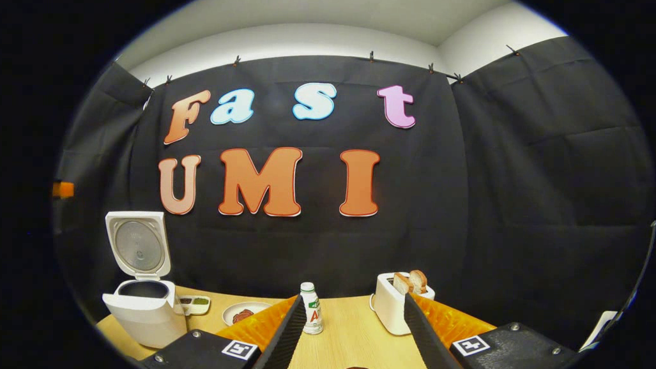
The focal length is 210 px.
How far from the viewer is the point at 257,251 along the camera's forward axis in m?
0.749

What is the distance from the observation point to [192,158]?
31.52 inches

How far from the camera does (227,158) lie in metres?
0.787

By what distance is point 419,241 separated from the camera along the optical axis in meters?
0.775

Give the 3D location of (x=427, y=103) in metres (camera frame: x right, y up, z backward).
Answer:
(0.494, 0.496, -0.900)

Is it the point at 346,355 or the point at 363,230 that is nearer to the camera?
the point at 346,355

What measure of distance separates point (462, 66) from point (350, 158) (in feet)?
4.105

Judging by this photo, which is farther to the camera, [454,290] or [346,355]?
[454,290]

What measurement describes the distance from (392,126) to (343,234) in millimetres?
573

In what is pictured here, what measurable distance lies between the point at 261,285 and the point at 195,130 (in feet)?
2.848

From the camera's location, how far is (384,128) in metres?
0.845

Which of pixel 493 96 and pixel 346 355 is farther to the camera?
pixel 493 96

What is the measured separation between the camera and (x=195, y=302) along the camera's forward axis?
514 millimetres

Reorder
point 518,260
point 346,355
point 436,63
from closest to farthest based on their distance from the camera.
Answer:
1. point 346,355
2. point 518,260
3. point 436,63

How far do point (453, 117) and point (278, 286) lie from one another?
1.269 meters

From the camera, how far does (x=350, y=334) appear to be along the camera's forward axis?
1.295 ft

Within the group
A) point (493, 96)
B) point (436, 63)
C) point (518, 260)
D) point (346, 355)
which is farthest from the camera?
point (436, 63)

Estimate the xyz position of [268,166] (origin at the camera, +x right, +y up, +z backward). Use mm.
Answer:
(-236, 85, -787)

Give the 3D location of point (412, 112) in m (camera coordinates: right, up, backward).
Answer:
(0.395, 0.413, -0.881)

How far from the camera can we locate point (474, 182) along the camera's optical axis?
0.805m

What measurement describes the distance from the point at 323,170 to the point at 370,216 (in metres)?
0.278

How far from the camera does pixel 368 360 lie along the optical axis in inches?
10.76

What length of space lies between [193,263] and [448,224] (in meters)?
1.216
